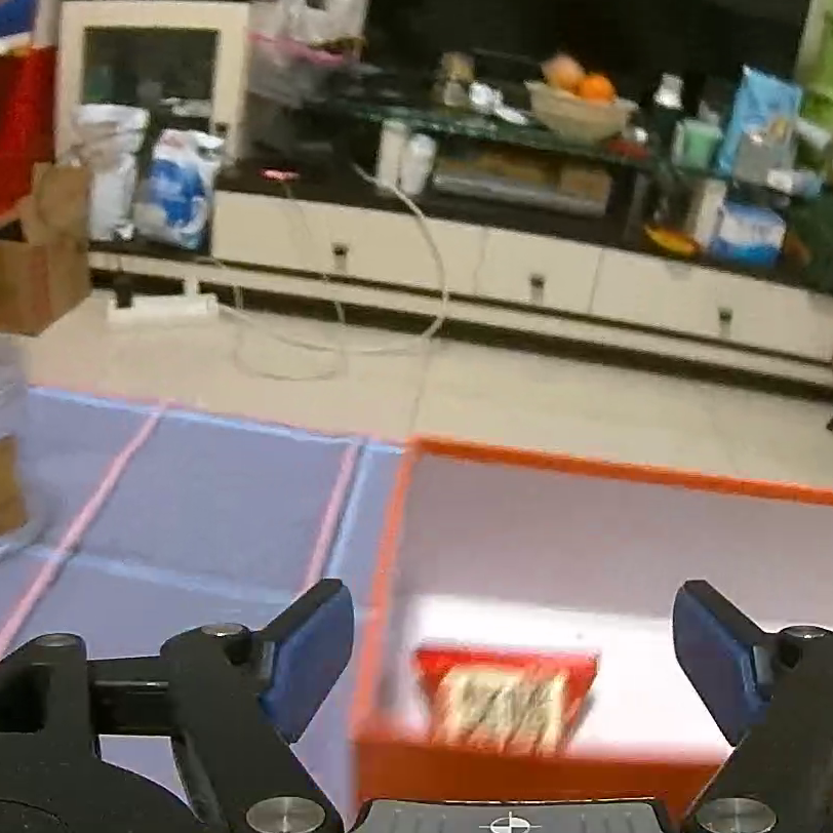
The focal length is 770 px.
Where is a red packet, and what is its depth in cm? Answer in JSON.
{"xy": [505, 697], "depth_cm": 31.6}
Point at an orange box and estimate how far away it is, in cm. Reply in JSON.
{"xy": [669, 763], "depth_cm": 21.9}
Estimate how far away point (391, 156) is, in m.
1.482
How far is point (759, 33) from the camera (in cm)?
153.9
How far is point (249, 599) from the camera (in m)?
0.378
